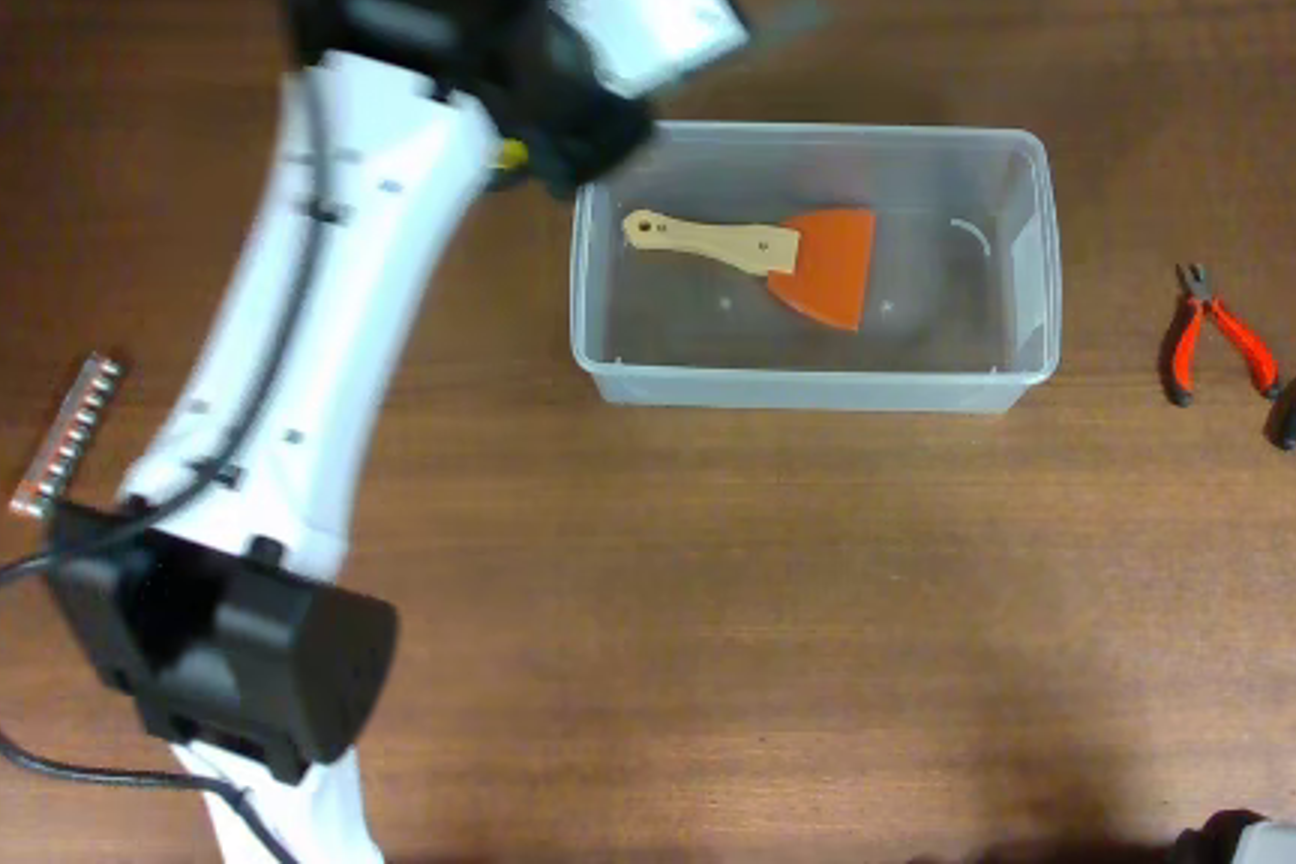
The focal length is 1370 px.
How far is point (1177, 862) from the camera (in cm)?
72.5
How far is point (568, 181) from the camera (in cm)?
67.2
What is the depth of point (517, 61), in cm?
52.1
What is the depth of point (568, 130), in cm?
67.2
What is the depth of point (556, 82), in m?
0.612
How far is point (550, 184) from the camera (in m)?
0.674
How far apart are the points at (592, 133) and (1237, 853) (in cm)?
48.0
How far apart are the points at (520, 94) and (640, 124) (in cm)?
9.1
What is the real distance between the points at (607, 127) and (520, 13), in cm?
16.0
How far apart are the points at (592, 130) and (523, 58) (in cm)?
14.3
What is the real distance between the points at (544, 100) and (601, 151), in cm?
6.1
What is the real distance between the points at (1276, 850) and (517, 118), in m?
0.496
